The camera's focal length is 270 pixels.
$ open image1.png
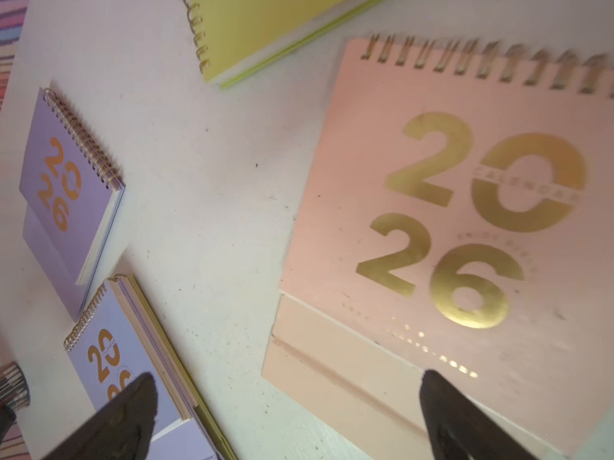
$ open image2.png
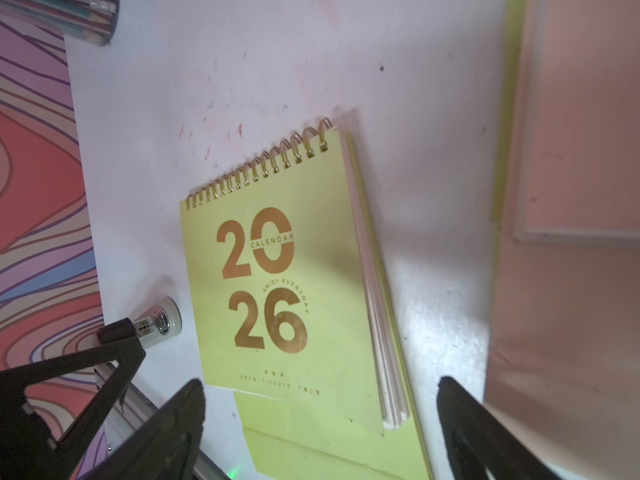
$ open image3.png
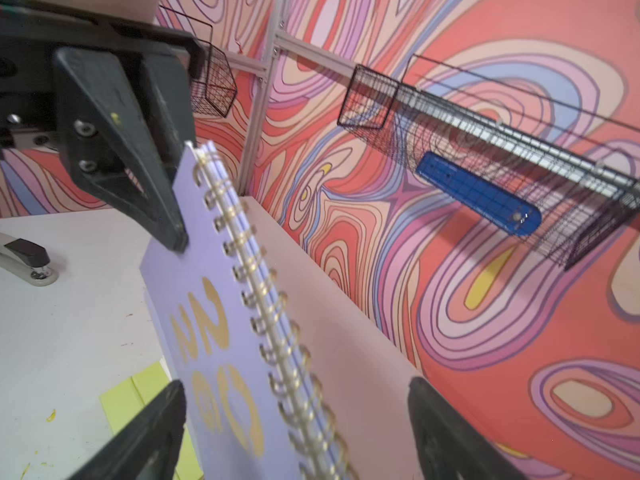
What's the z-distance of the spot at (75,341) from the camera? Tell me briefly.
It's about 389 mm away.
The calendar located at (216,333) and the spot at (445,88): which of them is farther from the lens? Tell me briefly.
I think the spot at (445,88).
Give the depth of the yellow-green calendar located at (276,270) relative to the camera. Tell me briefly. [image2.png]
159 mm from the camera.
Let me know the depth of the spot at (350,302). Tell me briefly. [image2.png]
Looks like 135 mm.
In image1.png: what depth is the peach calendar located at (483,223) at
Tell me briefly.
Close to 137 mm.
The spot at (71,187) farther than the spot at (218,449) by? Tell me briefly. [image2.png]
128 mm behind.
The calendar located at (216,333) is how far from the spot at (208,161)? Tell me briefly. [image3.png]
Best guess: 72 mm.
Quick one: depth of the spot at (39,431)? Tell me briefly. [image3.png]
Somewhere near 303 mm.
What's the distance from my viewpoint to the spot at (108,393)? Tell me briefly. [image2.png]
Approximately 177 mm.
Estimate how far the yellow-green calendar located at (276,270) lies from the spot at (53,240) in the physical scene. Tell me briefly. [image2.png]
I get 420 mm.
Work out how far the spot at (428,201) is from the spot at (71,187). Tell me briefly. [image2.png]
~495 mm
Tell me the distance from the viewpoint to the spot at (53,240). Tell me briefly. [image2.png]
386 mm.
